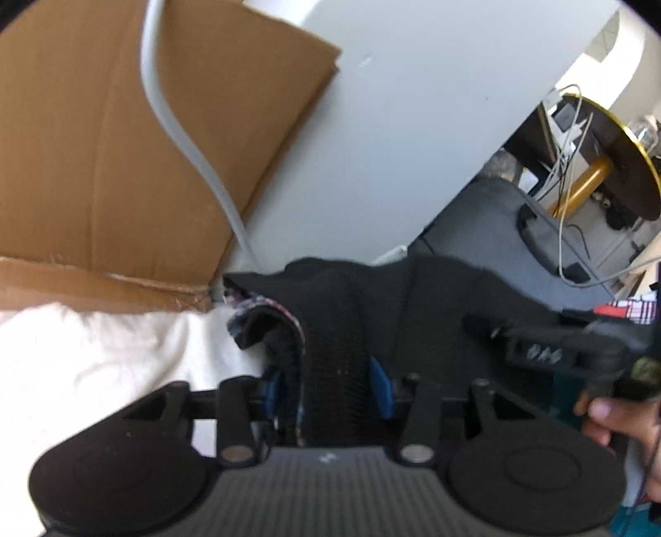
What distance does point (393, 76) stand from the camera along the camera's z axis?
168 millimetres

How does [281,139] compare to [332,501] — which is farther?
[281,139]

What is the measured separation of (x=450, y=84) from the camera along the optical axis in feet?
0.599

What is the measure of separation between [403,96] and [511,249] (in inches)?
14.51

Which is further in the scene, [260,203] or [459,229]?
[459,229]

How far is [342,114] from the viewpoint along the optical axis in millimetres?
183

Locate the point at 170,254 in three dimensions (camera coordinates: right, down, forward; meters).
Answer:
(-0.122, -0.028, 0.214)

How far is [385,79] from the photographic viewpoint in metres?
0.170

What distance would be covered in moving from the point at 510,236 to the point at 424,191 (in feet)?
0.931

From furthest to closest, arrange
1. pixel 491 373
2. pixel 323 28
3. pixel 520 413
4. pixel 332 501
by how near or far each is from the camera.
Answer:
pixel 491 373 → pixel 323 28 → pixel 520 413 → pixel 332 501

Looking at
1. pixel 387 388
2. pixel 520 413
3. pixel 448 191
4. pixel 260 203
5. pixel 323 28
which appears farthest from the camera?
pixel 448 191

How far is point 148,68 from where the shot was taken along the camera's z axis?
0.089 m

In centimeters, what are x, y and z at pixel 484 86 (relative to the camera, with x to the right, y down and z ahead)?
(13.3, -17.3, 18.9)

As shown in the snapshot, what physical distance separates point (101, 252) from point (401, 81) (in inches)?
10.13

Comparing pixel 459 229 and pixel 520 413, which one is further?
pixel 459 229

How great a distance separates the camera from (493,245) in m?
0.459

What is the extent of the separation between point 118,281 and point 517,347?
302 mm

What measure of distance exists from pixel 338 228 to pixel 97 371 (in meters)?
0.224

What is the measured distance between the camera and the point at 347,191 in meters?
0.242

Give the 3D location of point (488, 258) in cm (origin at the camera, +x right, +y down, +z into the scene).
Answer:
(26.6, -5.3, 45.3)

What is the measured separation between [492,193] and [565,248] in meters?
0.182

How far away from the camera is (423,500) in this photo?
0.147 feet

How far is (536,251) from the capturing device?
16.44 inches
